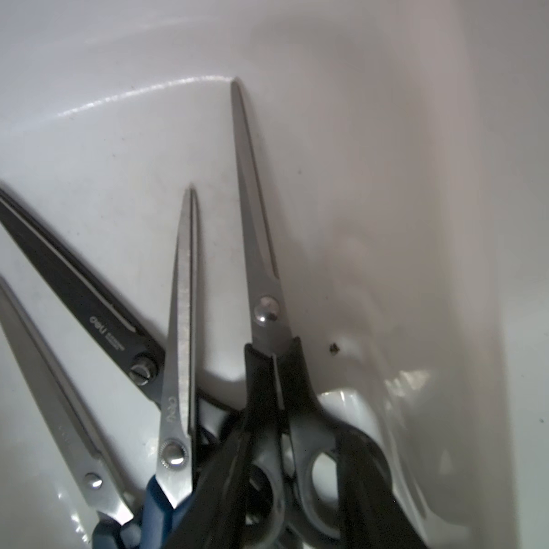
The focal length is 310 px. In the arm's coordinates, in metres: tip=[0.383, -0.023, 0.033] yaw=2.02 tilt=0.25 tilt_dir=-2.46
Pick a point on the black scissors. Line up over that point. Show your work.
Black scissors: pixel (256, 504)
Where the gripper would land: (288, 448)
Gap right in the image ~ -0.010 m
Gap up in the image ~ -0.018 m
Image right, in the arm's axes = (cos(yaw), sin(yaw)) = (cos(2.02), sin(2.02)) = (-0.434, 0.901)
Image up, in the arm's axes = (-sin(yaw), cos(yaw)) = (-0.901, -0.434)
Move = gap right * image right + gap up * image up = -0.010 * (-0.434, 0.901) + (-0.018) * (-0.901, -0.434) = (0.021, -0.001) m
New position = tip + move = (0.383, -0.023) + (0.021, -0.001) = (0.404, -0.024) m
Length of the move = sqrt(0.021**2 + (-0.001)**2) = 0.021 m
Lined up already (within 0.02 m)? 0.021 >= 0.02, so no
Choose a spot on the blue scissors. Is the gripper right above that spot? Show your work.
Blue scissors: pixel (125, 529)
Where the gripper would land: (288, 448)
Gap right in the image ~ -0.061 m
Gap up in the image ~ -0.042 m
Image right, in the arm's axes = (cos(yaw), sin(yaw)) = (cos(2.02), sin(2.02)) = (-0.434, 0.901)
Image up, in the arm's axes = (-sin(yaw), cos(yaw)) = (-0.901, -0.434)
Move = gap right * image right + gap up * image up = -0.061 * (-0.434, 0.901) + (-0.042) * (-0.901, -0.434) = (0.064, -0.037) m
New position = tip + move = (0.383, -0.023) + (0.064, -0.037) = (0.447, -0.060) m
Length of the move = sqrt(0.064**2 + (-0.037)**2) = 0.074 m
Lined up (within 0.02 m)? 0.074 >= 0.02, so no
